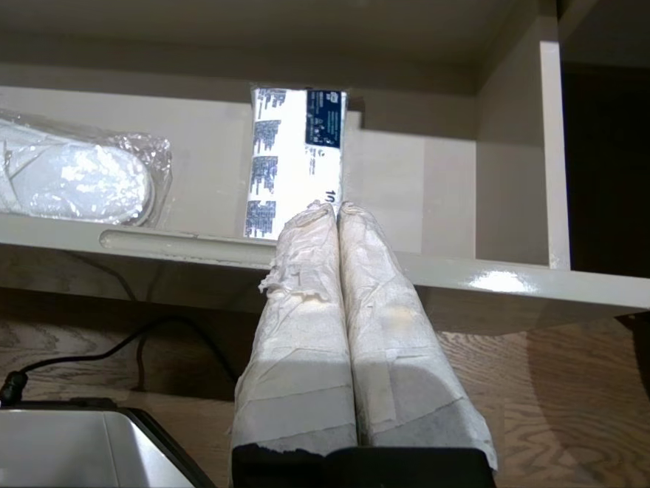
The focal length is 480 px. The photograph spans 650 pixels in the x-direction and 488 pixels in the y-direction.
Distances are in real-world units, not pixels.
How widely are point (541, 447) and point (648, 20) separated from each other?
2.171 ft

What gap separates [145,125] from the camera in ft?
1.756

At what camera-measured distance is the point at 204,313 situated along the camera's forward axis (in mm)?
867

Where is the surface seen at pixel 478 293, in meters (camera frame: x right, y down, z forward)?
(0.095, 0.031, 0.307)

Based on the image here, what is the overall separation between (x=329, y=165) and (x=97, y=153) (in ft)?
0.797

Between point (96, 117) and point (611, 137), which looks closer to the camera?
point (96, 117)

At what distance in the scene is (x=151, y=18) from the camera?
0.516m

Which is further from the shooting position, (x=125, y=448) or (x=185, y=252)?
(x=125, y=448)

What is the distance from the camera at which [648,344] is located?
91.3 centimetres

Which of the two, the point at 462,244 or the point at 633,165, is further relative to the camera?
the point at 633,165

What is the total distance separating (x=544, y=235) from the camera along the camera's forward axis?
382 mm

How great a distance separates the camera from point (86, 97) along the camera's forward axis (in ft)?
1.765

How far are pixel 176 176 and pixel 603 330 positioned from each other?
0.808 meters

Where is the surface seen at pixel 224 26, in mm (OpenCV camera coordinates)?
(-111, -240, 523)

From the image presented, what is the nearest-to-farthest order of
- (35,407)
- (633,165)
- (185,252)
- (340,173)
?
1. (185,252)
2. (340,173)
3. (35,407)
4. (633,165)

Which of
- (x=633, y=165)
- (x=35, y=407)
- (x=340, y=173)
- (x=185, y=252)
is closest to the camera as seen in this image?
(x=185, y=252)

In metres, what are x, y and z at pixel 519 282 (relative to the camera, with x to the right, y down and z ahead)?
(0.118, 0.024, 0.301)

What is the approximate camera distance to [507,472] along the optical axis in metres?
0.821

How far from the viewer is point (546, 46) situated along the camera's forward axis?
1.340 feet

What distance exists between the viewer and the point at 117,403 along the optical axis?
789mm

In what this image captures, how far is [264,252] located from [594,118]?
97.3 cm

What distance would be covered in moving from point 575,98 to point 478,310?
859mm

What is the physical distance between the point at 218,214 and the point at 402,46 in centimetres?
27.7
